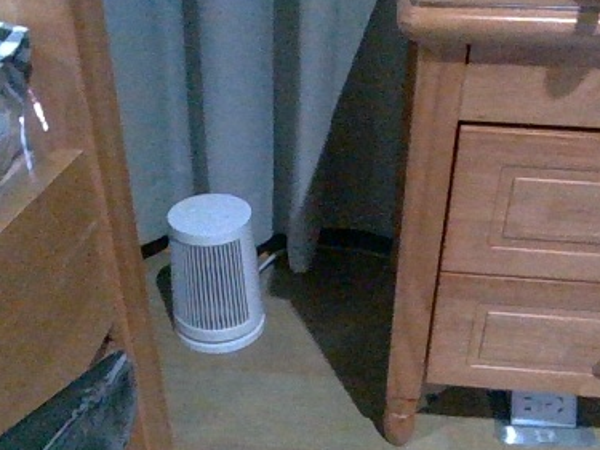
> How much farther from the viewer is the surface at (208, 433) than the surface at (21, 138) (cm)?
approx. 33.0 cm
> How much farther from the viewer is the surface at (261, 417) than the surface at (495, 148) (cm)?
approx. 27.3 cm
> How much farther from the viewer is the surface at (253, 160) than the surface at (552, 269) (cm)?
approx. 33.6 cm
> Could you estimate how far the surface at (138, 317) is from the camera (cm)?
approx. 59.0 cm
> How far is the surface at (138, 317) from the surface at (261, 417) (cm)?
approx. 27.2 cm
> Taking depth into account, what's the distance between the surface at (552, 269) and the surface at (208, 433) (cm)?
approx. 44.8 cm
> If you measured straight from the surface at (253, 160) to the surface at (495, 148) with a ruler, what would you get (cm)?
approx. 44.8 cm
